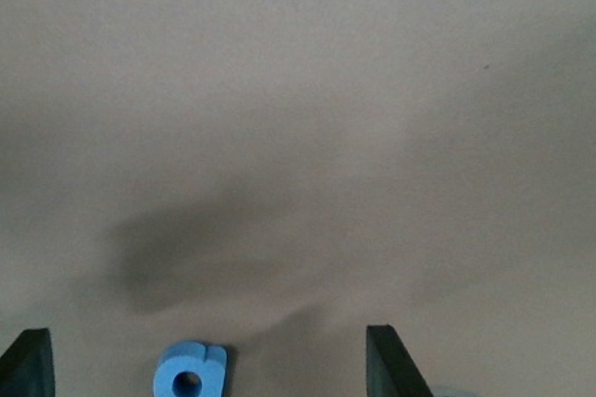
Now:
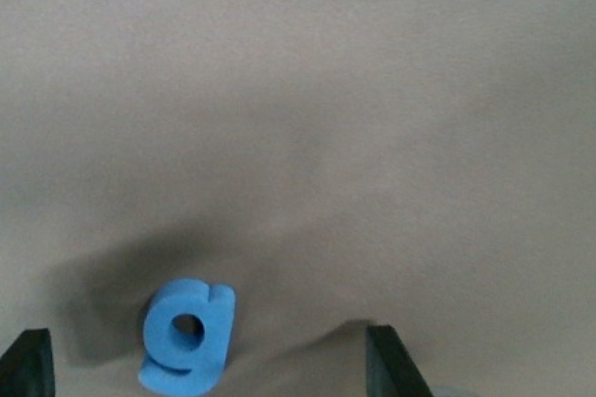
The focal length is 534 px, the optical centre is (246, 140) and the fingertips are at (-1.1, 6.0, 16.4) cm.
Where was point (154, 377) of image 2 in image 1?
out of view
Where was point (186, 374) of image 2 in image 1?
out of view
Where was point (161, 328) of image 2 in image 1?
[167, 382]
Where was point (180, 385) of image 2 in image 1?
out of view
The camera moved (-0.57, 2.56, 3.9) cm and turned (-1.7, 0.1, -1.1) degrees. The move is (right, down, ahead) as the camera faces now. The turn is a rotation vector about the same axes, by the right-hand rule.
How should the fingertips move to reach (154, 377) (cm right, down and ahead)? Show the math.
Match in image 1: out of view, so can't triangulate
Depth ≈ 14.6 cm
Right of the camera = (x − centre x) × depth ÷ focal length = (154 − 246) × 14.6 ÷ 534 = -2.5 cm
Down from the camera = (y − centre y) × depth ÷ focal length = (377 − 140) × 14.6 ÷ 534 = 6.5 cm
From the fingertips = (right, down, depth) − fingertips = (-2.5, 6.5, 14.6) − (-1.1, 6.0, 16.4) = (-1.4, 0.5, -1.8) cm
If I closed now, would that point be between the fingertips? yes
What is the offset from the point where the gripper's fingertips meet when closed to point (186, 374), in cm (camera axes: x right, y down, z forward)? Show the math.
Match in image 1: out of view, so can't triangulate
Depth ≈ 14.7 cm
Right of the camera = (x − centre x) × depth ÷ focal length = (186 − 246) × 14.7 ÷ 534 = -1.7 cm
Down from the camera = (y − centre y) × depth ÷ focal length = (374 − 140) × 14.7 ÷ 534 = 6.4 cm
From the fingertips = (right, down, depth) − fingertips = (-1.7, 6.4, 14.7) − (-1.1, 6.0, 16.4) = (-0.6, 0.4, -1.7) cm
If I closed now, would that point be between the fingertips? yes
